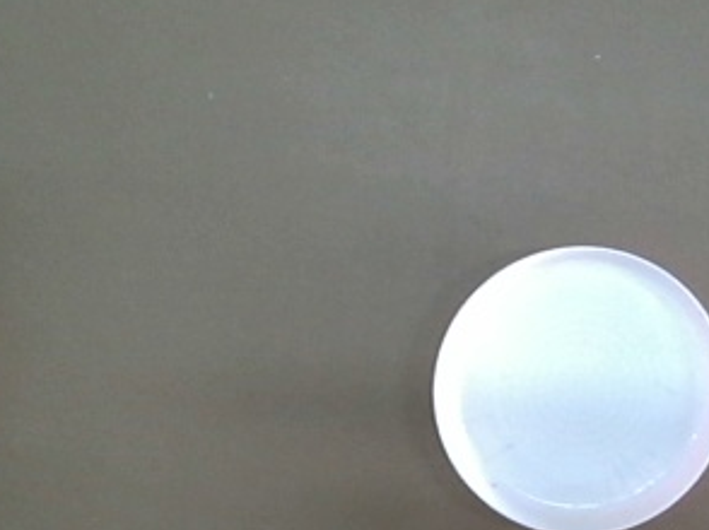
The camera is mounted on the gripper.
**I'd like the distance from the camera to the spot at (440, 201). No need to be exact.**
59 centimetres or so.

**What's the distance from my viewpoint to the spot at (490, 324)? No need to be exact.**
Roughly 58 centimetres from the viewpoint.

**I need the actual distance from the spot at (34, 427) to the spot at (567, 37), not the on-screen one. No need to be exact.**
42 centimetres or so.

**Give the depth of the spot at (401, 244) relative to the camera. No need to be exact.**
Its depth is about 60 centimetres.

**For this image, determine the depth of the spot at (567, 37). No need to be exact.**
Maybe 57 centimetres.

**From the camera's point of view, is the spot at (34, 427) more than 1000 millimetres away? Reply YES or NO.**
NO

